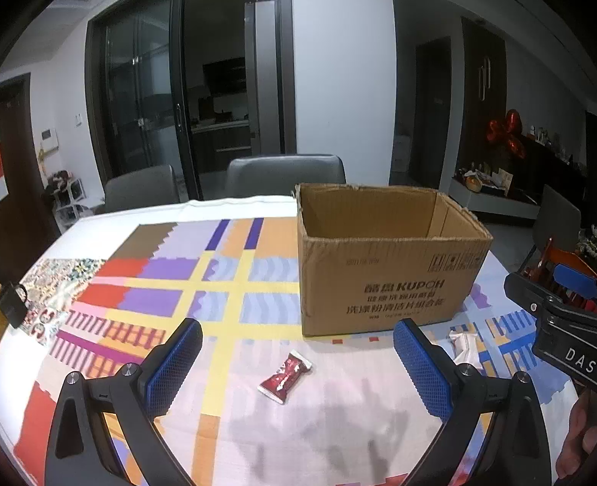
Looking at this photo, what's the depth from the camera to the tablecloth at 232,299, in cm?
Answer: About 35.0 cm from the camera.
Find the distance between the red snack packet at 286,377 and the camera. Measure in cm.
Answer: The red snack packet at 286,377 sits about 23.0 cm away.
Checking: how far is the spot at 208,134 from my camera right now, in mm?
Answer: Its depth is about 3002 mm.
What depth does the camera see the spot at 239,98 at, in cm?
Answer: 298.3 cm from the camera.
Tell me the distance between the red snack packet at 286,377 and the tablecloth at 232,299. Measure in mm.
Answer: Close to 162 mm.
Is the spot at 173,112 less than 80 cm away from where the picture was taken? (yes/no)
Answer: No.
